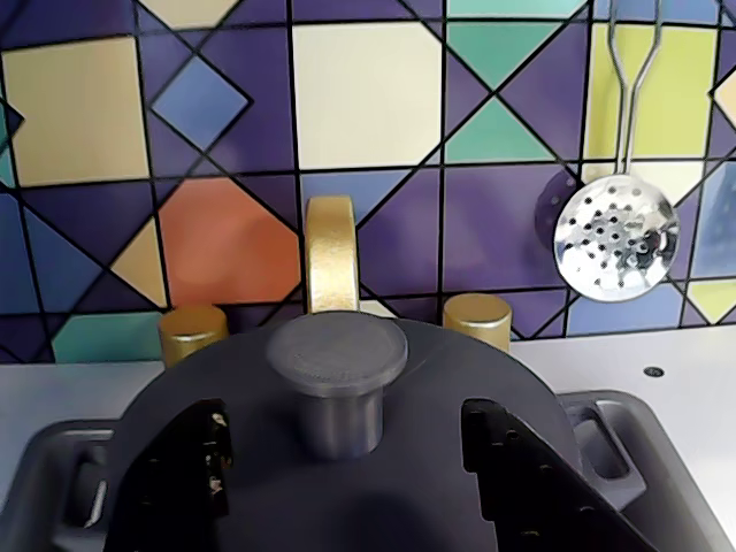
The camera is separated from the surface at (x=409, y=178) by 296 mm.
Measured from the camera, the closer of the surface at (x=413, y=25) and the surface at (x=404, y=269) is the surface at (x=413, y=25).
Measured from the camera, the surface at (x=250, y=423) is 154 mm away.
